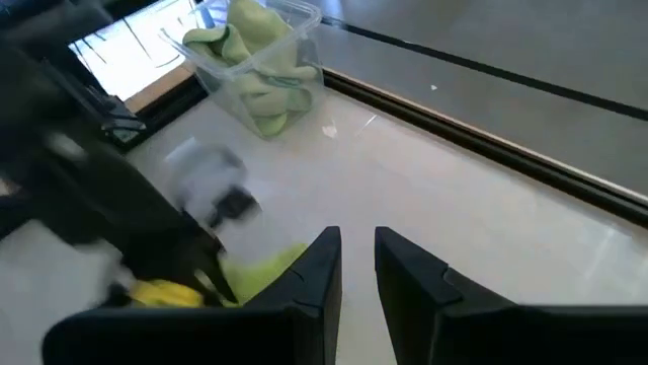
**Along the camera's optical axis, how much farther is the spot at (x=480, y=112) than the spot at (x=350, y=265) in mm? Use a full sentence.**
The depth of the spot at (x=480, y=112) exceeds that of the spot at (x=350, y=265) by 1304 millimetres.

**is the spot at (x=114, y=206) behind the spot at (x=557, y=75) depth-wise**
no

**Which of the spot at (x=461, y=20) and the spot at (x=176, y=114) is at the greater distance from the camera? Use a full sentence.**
Of the spot at (x=461, y=20) and the spot at (x=176, y=114), the one farther from the camera is the spot at (x=461, y=20).

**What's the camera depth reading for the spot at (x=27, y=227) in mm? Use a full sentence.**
Looking through the camera, the spot at (x=27, y=227) is about 551 millimetres away.

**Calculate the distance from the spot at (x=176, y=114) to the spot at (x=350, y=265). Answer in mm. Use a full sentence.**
The direct distance between the spot at (x=176, y=114) and the spot at (x=350, y=265) works out to 493 millimetres.

